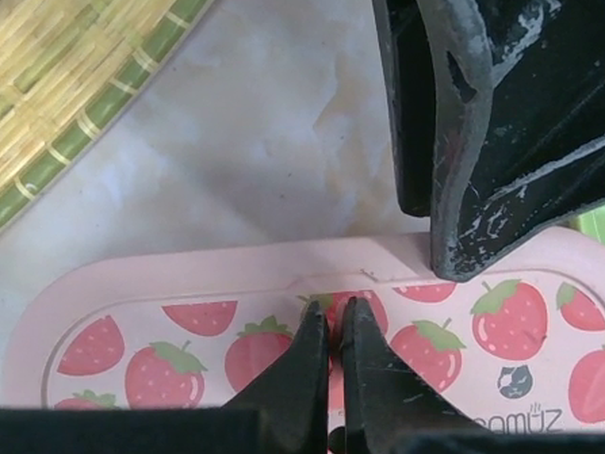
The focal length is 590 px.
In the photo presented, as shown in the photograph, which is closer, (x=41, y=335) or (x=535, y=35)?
(x=535, y=35)

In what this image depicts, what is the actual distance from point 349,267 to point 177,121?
0.302 feet

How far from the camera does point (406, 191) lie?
0.16 meters

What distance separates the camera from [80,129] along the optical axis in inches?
7.99

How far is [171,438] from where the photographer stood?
34mm

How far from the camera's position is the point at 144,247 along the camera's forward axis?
0.713ft

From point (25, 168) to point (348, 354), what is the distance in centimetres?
14.9

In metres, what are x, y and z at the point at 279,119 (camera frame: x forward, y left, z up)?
(0.213, 0.008, 0.038)

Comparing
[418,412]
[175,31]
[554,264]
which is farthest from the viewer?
[175,31]

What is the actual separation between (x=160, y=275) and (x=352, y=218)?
0.259ft

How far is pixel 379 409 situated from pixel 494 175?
0.06 meters

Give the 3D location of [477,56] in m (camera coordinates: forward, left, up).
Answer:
(0.081, -0.025, 0.024)

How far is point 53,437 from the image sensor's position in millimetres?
34

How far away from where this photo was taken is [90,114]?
20.3cm

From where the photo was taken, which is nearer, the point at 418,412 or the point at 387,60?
the point at 418,412

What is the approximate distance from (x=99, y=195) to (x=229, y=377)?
0.299 ft

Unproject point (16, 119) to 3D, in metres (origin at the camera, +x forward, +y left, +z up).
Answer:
(0.207, 0.097, 0.037)

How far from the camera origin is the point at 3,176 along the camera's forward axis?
20.7cm

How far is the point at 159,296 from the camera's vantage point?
0.535ft

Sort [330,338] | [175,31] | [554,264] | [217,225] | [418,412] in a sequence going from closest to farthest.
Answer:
[418,412], [330,338], [554,264], [175,31], [217,225]

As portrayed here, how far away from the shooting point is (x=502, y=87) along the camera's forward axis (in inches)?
3.88

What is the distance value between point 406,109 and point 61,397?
122 mm

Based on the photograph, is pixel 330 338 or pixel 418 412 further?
pixel 330 338
